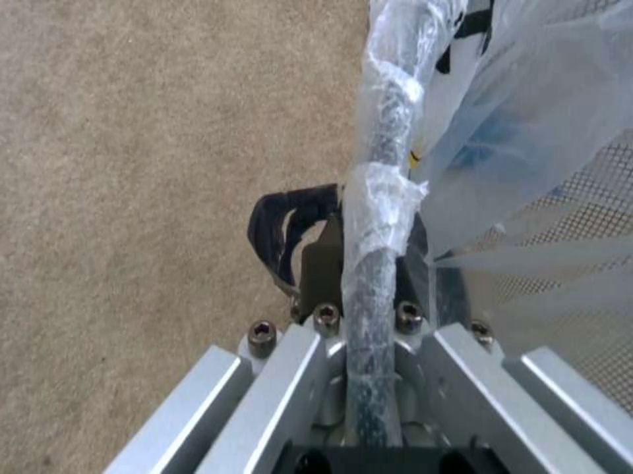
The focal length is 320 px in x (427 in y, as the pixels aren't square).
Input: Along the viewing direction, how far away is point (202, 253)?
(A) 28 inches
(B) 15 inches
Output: (B) 15 inches
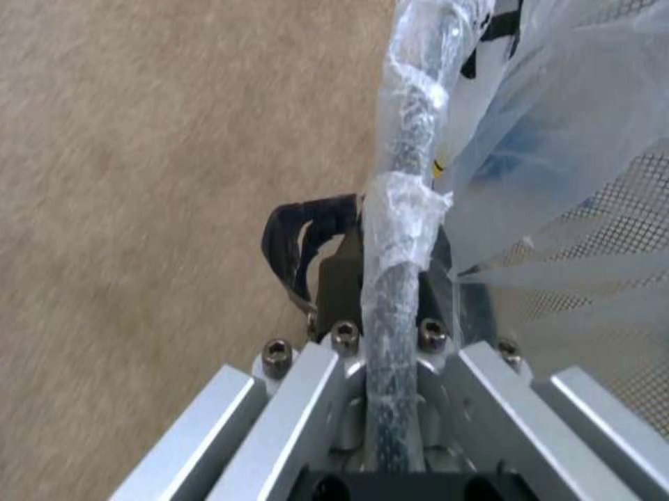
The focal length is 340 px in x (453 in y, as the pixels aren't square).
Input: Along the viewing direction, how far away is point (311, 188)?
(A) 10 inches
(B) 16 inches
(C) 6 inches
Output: (B) 16 inches
